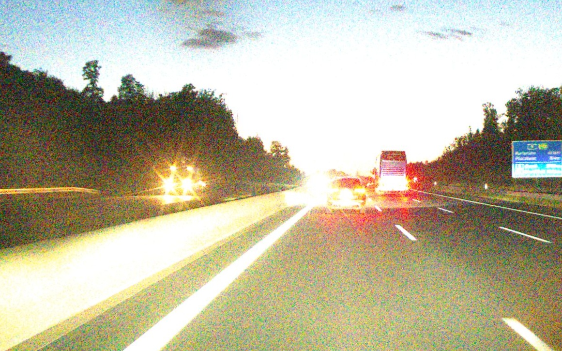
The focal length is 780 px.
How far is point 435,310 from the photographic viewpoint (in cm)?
937

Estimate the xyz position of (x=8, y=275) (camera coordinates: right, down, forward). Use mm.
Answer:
(-2508, 882, 7527)

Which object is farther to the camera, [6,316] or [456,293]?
[456,293]

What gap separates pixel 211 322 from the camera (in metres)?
8.55

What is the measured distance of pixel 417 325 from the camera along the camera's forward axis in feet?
27.5

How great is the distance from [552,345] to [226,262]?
26.5 feet

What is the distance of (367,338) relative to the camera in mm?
7645

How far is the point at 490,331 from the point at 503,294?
278cm

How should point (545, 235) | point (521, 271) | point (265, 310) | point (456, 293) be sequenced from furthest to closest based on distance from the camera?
point (545, 235) → point (521, 271) → point (456, 293) → point (265, 310)

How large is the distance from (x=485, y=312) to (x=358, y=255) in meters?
6.88

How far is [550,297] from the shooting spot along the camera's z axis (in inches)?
401

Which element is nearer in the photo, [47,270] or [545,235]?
[47,270]

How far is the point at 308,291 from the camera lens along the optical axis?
1102 cm

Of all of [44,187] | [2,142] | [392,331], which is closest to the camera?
[392,331]

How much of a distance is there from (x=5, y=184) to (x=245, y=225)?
40.3m

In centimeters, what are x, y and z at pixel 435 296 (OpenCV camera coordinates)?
(209, 157, 1048)

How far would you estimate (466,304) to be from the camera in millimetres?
9825

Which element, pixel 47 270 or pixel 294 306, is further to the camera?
pixel 294 306

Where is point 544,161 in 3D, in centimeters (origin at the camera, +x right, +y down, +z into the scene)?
(2252, -113, 6523)

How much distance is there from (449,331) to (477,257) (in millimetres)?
7929

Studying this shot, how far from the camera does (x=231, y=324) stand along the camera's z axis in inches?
329

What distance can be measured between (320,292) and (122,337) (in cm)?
370

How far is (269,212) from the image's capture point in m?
32.1
